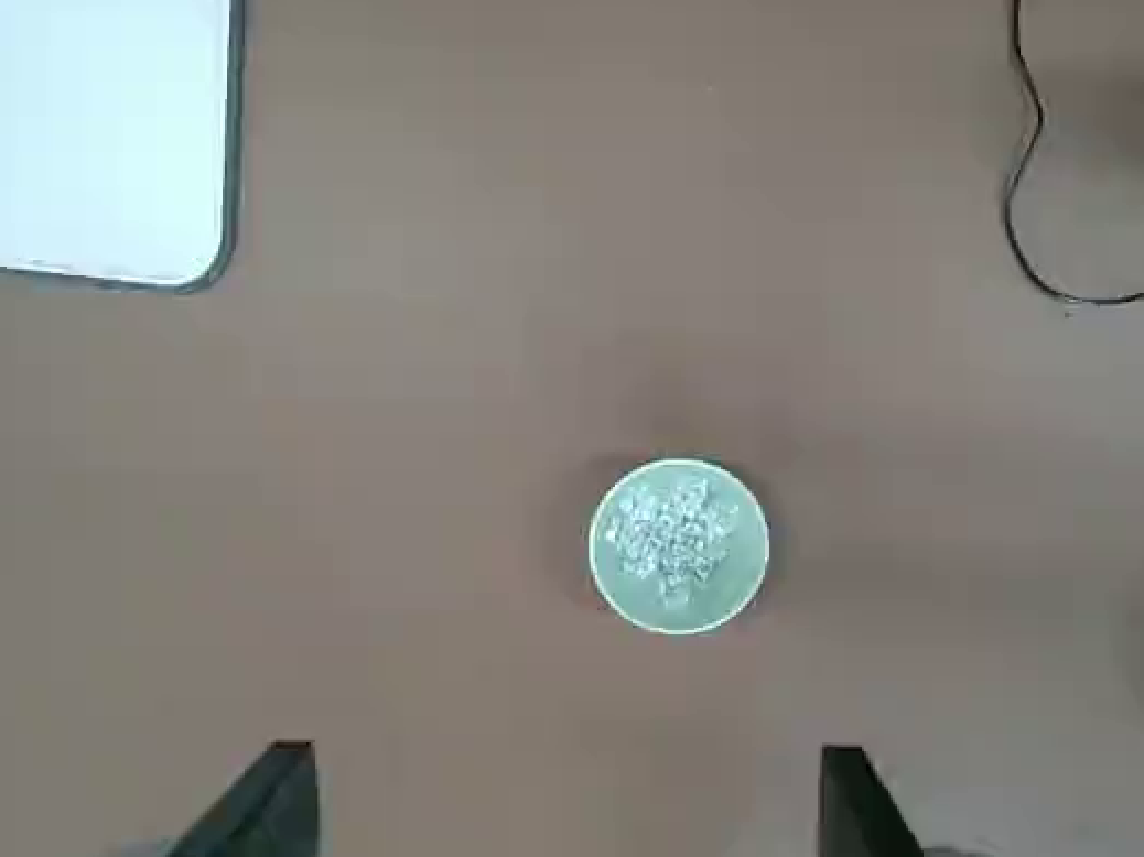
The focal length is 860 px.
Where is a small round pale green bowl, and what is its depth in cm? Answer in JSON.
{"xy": [735, 580], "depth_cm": 60.3}
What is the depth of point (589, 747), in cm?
65.2
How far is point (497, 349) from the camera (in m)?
0.605
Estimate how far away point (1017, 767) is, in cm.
65.3
